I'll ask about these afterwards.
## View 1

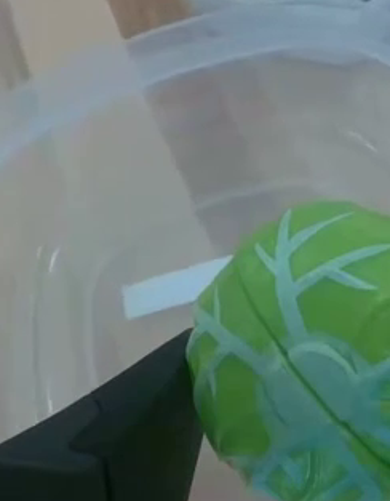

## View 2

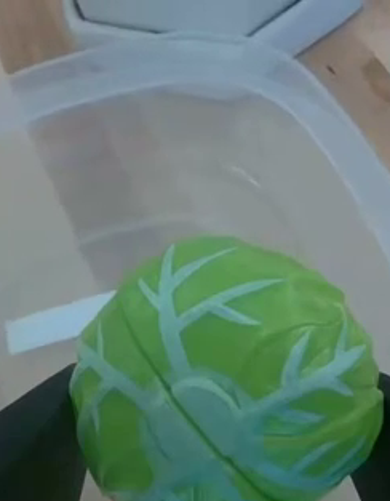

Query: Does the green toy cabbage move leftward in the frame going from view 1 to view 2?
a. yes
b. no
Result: a
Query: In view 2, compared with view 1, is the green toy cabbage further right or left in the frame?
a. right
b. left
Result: b
